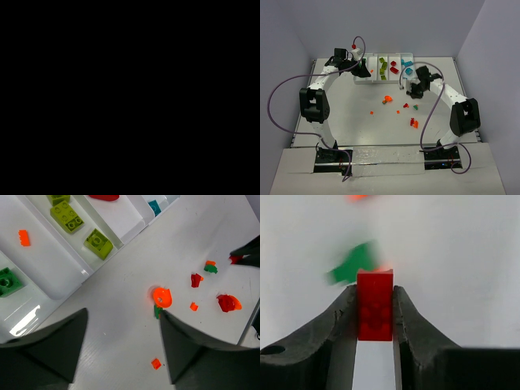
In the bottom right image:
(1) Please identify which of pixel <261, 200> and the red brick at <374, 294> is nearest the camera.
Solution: That would be the red brick at <374, 294>.
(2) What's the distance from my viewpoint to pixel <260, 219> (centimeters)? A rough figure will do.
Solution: Close to 22cm.
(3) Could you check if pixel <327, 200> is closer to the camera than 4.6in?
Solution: No
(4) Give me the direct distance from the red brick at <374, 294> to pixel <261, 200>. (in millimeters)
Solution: About 132mm, straight-line.
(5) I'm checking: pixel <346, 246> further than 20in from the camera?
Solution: No
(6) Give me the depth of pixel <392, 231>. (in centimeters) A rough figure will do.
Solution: Around 24cm.
